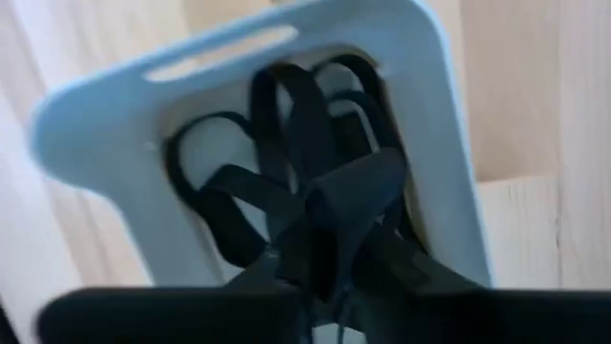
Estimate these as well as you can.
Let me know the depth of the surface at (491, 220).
18.3 centimetres
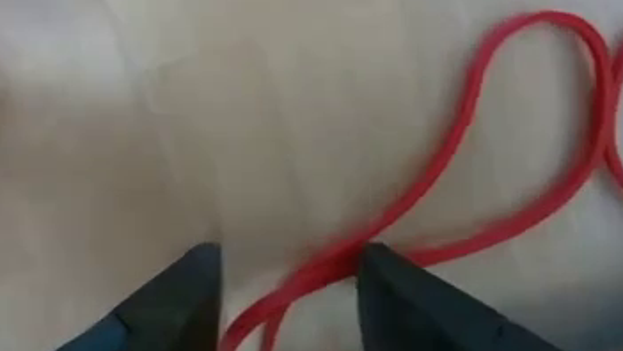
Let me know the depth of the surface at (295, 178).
10.6 centimetres
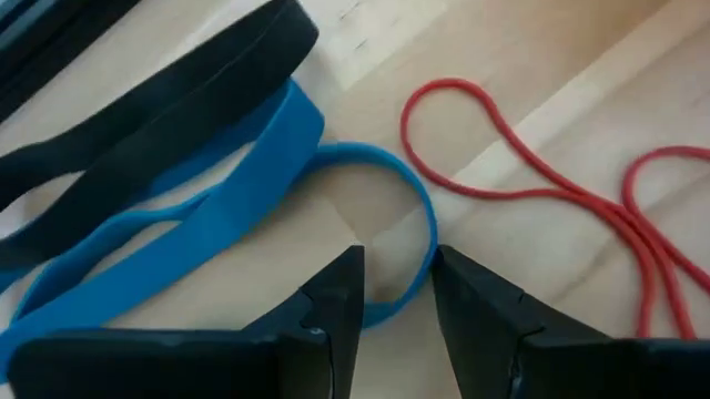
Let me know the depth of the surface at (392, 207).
11.6 centimetres
